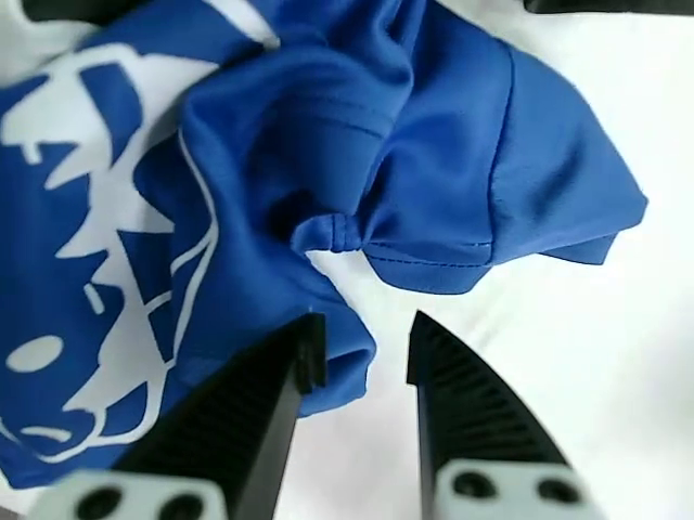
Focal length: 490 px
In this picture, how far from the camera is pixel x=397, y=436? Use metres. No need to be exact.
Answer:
0.23
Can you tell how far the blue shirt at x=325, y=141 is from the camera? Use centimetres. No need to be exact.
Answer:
11
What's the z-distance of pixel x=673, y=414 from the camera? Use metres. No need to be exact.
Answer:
0.22
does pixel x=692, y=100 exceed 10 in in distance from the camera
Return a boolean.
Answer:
False
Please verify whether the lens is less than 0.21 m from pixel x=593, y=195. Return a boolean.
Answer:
True
